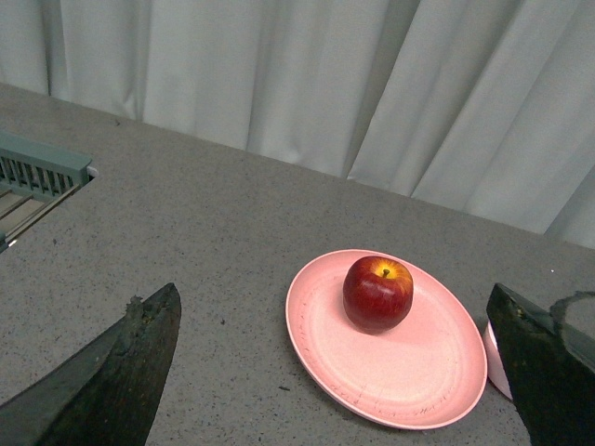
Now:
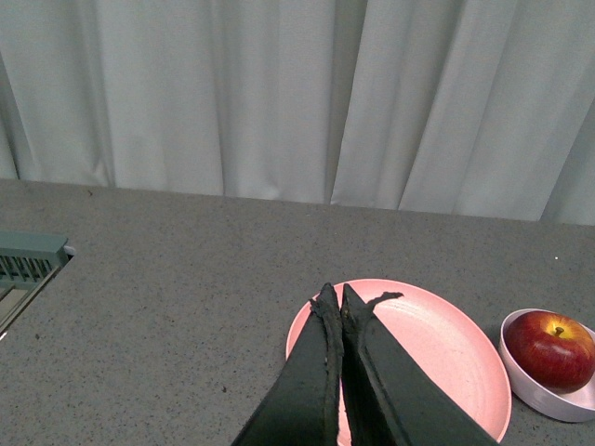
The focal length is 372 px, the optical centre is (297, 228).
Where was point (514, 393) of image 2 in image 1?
[489, 378]
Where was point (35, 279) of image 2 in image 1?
[54, 193]
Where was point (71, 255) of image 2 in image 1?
[92, 177]
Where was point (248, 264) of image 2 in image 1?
[261, 217]
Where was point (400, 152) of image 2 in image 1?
[425, 141]
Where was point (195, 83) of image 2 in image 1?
[241, 32]
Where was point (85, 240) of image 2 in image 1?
[107, 164]
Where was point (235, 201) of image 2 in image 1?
[256, 158]
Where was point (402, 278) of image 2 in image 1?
[404, 258]
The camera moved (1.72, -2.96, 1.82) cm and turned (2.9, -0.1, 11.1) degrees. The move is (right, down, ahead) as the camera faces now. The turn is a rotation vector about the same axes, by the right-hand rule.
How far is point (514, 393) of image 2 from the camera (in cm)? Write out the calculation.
Same point in image 1: (489, 378)
Lens distortion: small
Corrected for the turn = (489, 378) rotated by (-2.9, 0.1, -11.1) degrees = (521, 359)
Parallax in y = 359 - 393 = -34 px
Pixels from centre = 359 - 228 = 131 px
Depth = (focal length * move down - pixels from centre * move ahead) / parallax = (372 * (-2.96) - 131 * 1.82) / (-34) = (-1101.12 - 238.42) / (-34) = -1339.54 / (-34) = 39.4 cm
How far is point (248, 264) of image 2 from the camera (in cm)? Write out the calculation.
Same point in image 1: (261, 217)
Lens distortion: small
Corrected for the turn = (261, 217) rotated by (-2.9, 0.1, -11.1) degrees = (262, 243)
Parallax in y = 243 - 264 = -21 px
Pixels from centre = 243 - 228 = 15 px
Depth = (focal length * move down - pixels from centre * move ahead) / parallax = (372 * (-2.96) - 15 * 1.82) / (-21) = (-1101.12 - 27.3) / (-21) = -1128.42 / (-21) = 53.7 cm
